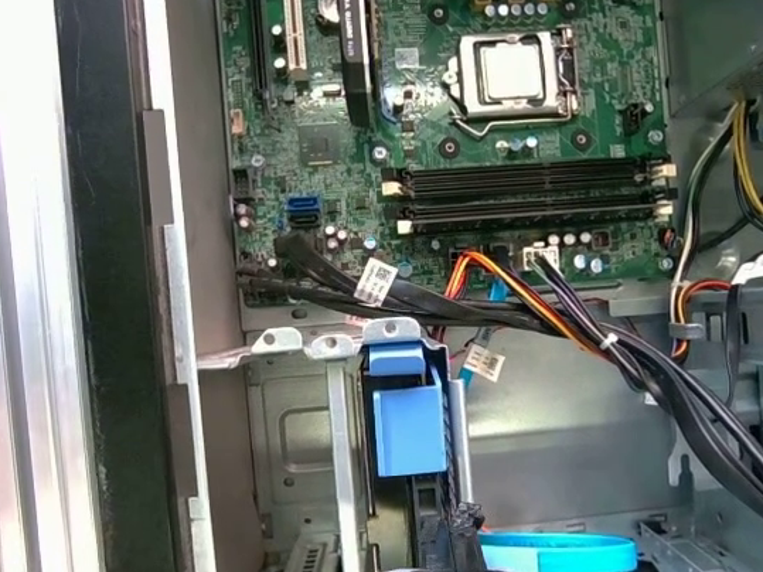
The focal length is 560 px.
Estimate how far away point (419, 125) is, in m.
0.313
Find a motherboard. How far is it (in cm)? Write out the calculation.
Location: (419, 119)
Opposite edges: (230, 133), (664, 133)
Apparent size = 664 - 230 = 434 px
Actual size: about 24.7 cm
Distance from the camera = focal length * actual size / apparent size = 560 * 24.7 / 434 = 31.9 cm
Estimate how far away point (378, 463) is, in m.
0.172
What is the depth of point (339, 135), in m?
0.310
